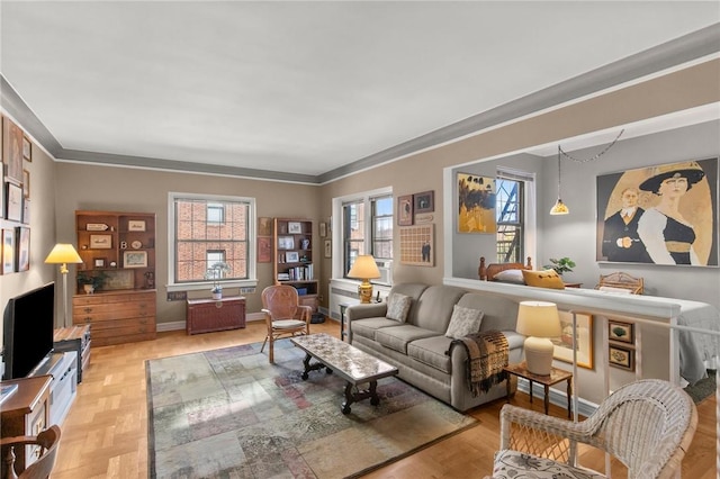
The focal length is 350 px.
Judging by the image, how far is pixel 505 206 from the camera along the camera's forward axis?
542 cm

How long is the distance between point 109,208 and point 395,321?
4.59 m

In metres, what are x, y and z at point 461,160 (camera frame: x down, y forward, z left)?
(-0.91, 4.07, -1.17)

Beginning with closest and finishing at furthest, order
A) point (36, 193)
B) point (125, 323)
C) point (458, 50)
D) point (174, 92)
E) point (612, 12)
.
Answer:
point (612, 12), point (458, 50), point (174, 92), point (36, 193), point (125, 323)

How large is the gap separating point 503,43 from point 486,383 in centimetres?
263

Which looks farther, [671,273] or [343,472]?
[671,273]

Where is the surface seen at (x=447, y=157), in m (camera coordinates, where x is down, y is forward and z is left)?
(-0.98, 4.26, -1.05)

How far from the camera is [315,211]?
23.6ft

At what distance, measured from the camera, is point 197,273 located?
6.13 meters

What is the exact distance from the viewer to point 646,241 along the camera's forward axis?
4703 mm

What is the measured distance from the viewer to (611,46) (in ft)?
7.86

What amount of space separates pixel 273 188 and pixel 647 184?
19.1ft

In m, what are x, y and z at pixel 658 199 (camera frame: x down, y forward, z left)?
(-0.52, 4.60, -3.88)

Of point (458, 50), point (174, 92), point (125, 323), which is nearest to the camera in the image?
point (458, 50)

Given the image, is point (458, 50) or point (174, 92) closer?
point (458, 50)

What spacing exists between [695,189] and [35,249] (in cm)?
786

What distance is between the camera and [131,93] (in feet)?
10.3

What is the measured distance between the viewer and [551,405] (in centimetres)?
318

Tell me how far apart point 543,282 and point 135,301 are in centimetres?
537

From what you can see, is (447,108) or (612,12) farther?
(447,108)

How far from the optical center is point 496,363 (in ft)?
10.1

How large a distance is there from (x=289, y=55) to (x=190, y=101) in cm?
136

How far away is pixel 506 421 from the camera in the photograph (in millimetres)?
1756
